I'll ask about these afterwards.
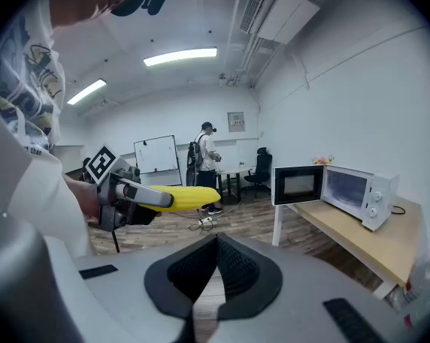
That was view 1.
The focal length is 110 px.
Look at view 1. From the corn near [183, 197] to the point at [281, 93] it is 2.69 m.
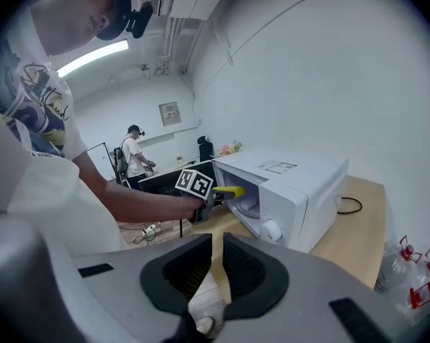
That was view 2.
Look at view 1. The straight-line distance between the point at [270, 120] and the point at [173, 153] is 2.53 m.
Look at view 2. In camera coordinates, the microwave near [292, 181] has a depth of 0.18 m.
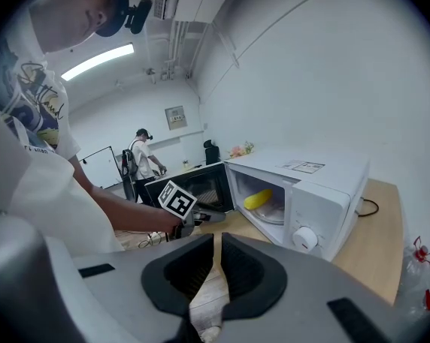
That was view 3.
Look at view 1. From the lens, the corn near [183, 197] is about 0.19 m away.
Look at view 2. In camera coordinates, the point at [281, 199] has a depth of 0.15 m.
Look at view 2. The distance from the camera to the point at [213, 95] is 1.85 m.
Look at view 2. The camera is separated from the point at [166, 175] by 0.48 m.
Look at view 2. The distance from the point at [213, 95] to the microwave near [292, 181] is 2.17 m.
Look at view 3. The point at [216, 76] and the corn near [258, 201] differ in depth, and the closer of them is the corn near [258, 201].
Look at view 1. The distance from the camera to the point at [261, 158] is 2.85 m.
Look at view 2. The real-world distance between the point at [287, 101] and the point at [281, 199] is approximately 1.05 m.
